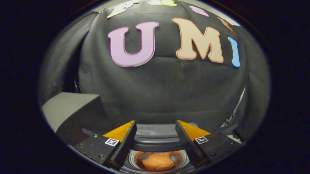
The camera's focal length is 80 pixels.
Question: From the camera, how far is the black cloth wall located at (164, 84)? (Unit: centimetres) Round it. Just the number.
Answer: 41

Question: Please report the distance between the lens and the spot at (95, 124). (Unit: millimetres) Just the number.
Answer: 155

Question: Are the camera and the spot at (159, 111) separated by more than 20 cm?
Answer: yes

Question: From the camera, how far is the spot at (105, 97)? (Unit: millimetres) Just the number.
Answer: 459

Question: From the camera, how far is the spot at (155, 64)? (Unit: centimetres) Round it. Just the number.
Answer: 37

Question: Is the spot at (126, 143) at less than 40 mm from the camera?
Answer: no

